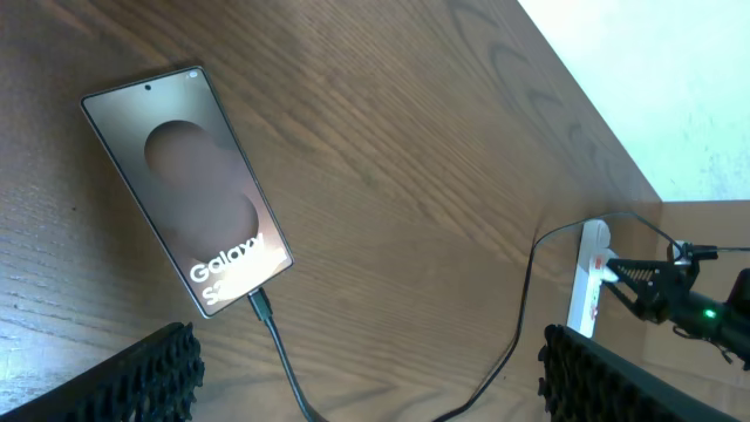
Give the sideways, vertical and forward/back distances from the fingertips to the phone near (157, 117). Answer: left 14.3cm; up 1.9cm; forward 17.6cm
